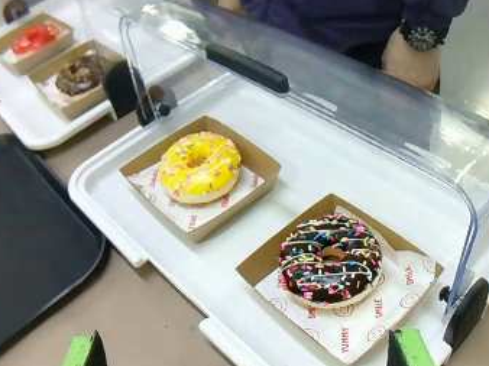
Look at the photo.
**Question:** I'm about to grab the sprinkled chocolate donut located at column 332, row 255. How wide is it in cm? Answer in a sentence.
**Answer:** The breadth of the sprinkled chocolate donut located at column 332, row 255 is about 8.9cm.

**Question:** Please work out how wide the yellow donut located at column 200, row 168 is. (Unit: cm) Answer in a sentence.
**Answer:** Width-wise, the yellow donut located at column 200, row 168 comes in at 8.9cm.

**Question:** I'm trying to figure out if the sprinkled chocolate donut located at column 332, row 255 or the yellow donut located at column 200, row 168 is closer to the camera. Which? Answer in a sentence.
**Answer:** When the sprinkled chocolate donut located at column 332, row 255 and the yellow donut located at column 200, row 168 are compared by distance to the camera, the closer is the sprinkled chocolate donut.

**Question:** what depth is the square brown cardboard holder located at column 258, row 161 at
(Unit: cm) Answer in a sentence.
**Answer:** The depth of the square brown cardboard holder located at column 258, row 161 is 58.2cm.

